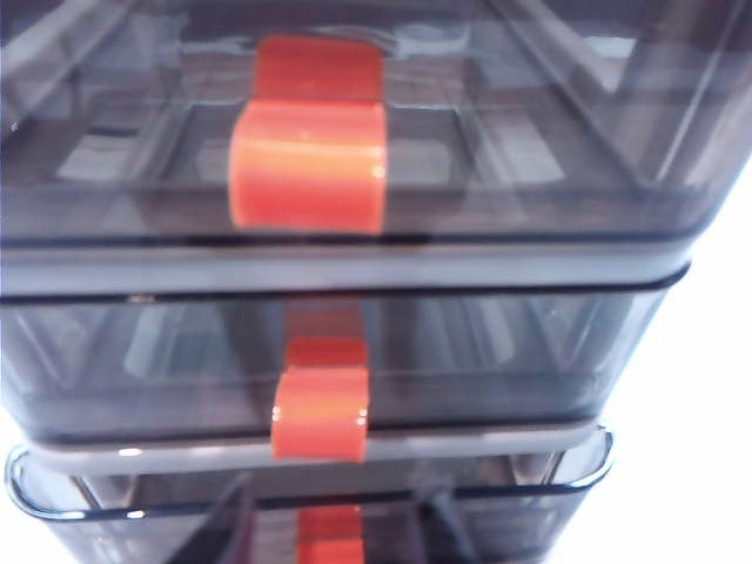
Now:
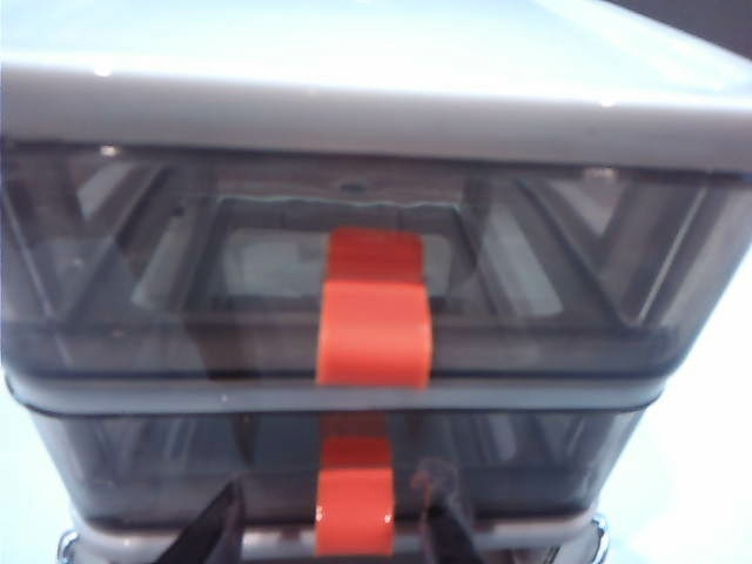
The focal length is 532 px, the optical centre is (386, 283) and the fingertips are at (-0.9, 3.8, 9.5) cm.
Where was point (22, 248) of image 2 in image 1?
out of view
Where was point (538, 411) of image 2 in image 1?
[535, 291]
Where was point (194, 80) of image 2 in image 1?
out of view
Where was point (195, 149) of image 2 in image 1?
out of view
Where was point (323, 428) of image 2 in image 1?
[291, 327]
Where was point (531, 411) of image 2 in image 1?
[526, 291]
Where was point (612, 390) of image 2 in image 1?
[626, 260]
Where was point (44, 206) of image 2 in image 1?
out of view
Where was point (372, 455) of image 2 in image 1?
[345, 355]
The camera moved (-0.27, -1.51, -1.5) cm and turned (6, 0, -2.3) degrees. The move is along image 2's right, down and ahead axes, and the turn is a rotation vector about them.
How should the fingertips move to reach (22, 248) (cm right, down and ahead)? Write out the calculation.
In image 1: out of view, so can't triangulate
Depth ≈ 8.8 cm
Right of the camera = (x − centre x) × depth / focal length = (22 − 386) × 8.8 / 532 = -6.0 cm
Down from the camera = (y − centre y) × depth / focal length = (248 − 283) × 8.8 / 532 = -0.6 cm
Offset = (right, down, depth) − fingertips = (-6.0, -0.6, 8.8) − (-0.9, 3.8, 9.5) = (-5.1, -4.4, -0.7) cm
Between the fingers? no
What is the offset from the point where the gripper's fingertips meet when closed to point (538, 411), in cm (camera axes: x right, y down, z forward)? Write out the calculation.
In image 1: (535, 291)
Lens distortion: small
With the camera's turn undone = (535, 291) rotated by (-6, 0, 2.3) degrees = (535, 353)
Parallax in y = 353 − 411 = -58 px
Pixels from centre = 353 − 283 = 70 px
Depth = (focal length × move down − pixels from centre × move ahead) / parallax = (532 × (-1.51) − 70 × (-1.5)) / (-58) = (-803.32 − (-105)) / (-58) = -698.32 / (-58) = 12.0 cm
Right of the camera = (x − centre x) × depth / focal length = (538 − 386) × 12.0 / 532 = 3.4 cm
Down from the camera = (y − centre y) × depth / focal length = (411 − 283) × 12.0 / 532 = 2.9 cm
Offset = (right, down, depth) − fingertips = (3.4, 2.9, 12.0) − (-0.9, 3.8, 9.5) = (4.3, -0.9, 2.5) cm
Between the fingers? no
